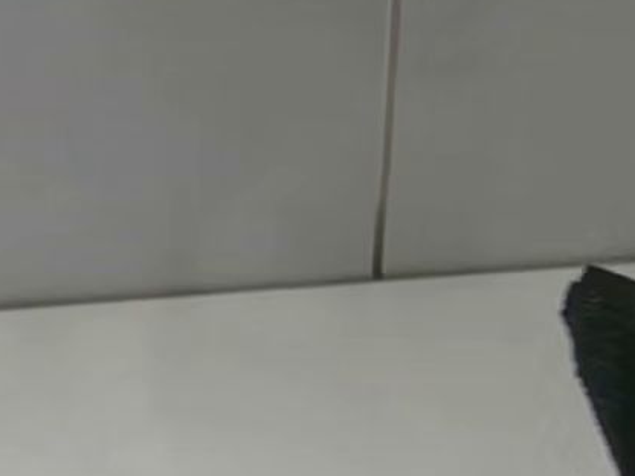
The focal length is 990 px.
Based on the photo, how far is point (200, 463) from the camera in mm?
313

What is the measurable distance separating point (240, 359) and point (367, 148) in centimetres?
8.4

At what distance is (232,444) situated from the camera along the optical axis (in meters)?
0.318

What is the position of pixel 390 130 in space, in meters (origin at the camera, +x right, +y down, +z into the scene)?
(0.020, -0.032, 0.313)

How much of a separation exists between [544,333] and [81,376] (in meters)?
0.158

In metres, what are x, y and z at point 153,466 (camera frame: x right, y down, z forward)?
(-0.053, 0.074, 0.312)

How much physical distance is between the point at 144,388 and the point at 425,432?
9.4 centimetres

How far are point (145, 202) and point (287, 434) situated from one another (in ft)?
0.293

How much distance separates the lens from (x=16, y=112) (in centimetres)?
29.3

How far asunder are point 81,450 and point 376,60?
0.507 ft

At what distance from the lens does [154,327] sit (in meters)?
0.351

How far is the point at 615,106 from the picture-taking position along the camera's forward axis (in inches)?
12.42

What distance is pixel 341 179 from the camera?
1.070ft

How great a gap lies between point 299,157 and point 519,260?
0.094m

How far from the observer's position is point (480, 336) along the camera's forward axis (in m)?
0.347

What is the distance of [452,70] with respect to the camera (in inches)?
11.79

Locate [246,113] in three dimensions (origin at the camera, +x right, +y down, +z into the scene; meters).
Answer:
(-0.022, -0.037, 0.302)

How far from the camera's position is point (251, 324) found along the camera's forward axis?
35.1 centimetres
